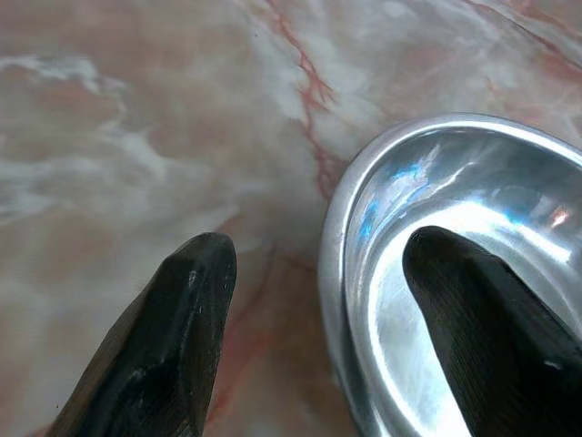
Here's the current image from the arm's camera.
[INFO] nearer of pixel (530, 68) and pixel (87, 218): Pixel (87, 218).
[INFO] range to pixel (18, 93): 16.6 cm.
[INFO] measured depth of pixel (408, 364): 13.7 cm.
